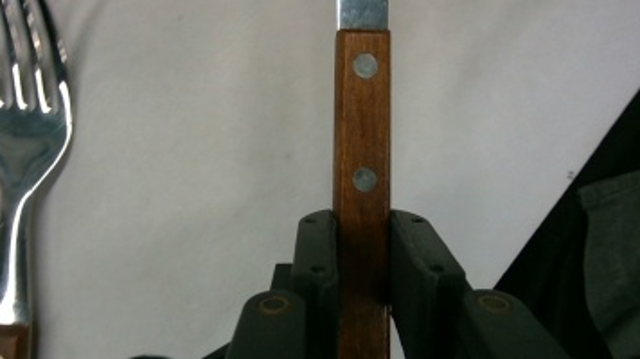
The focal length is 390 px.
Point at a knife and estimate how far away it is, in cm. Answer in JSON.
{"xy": [362, 207], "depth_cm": 8.6}
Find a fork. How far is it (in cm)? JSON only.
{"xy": [17, 180], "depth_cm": 11.9}
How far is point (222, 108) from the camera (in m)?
0.128
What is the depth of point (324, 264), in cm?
7.2
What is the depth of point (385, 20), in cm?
8.4
